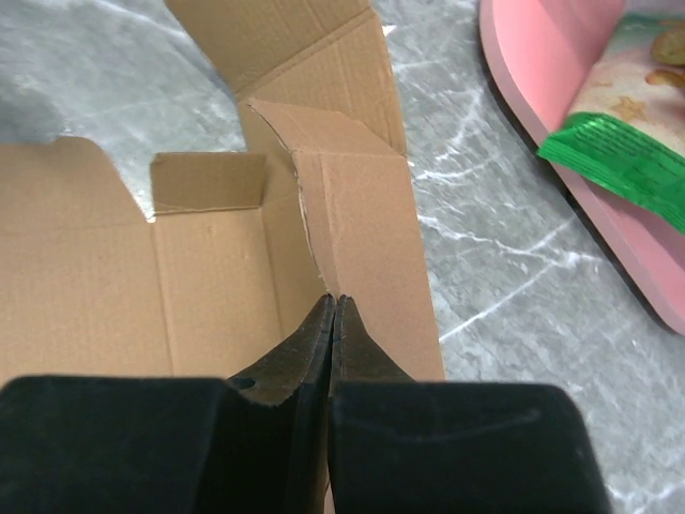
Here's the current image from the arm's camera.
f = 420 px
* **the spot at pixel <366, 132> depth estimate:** 7.1 in
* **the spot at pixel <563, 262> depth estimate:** 13.4 in
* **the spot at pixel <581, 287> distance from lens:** 13.7 in
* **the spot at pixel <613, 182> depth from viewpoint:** 11.9 in
